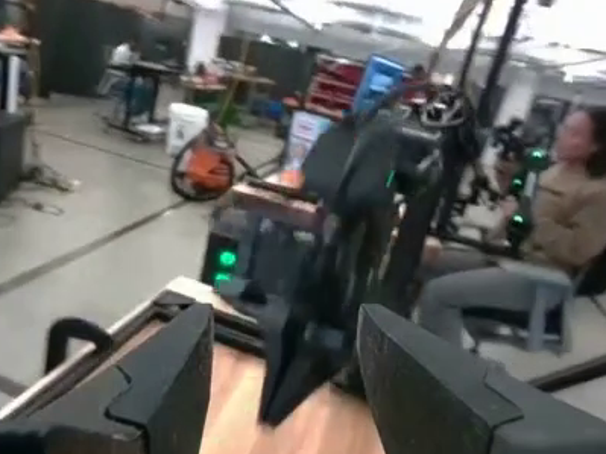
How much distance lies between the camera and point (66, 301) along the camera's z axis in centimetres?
238.9

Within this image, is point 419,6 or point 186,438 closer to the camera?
point 186,438

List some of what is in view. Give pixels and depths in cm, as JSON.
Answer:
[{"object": "seated person", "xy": [562, 205], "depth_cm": 190.9}]

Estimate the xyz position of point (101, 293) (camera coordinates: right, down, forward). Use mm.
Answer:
(-1102, 364, 2561)

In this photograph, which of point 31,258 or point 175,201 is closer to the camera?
point 31,258

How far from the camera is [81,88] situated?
18.308ft

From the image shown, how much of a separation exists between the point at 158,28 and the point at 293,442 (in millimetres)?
5653

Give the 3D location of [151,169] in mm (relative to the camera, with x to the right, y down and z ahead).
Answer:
(-1634, -619, 5137)

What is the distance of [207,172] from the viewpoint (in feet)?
15.41

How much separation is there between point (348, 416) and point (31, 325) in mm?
1935

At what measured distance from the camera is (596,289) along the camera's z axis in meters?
2.19

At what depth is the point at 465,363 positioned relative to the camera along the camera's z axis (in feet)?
0.26

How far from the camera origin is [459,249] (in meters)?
2.04

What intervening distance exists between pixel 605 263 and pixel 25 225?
3.25 metres

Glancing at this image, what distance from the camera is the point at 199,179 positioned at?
4688mm

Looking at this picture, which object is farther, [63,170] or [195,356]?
[63,170]

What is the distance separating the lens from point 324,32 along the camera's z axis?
533.9 cm

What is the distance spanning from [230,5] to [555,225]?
4508mm
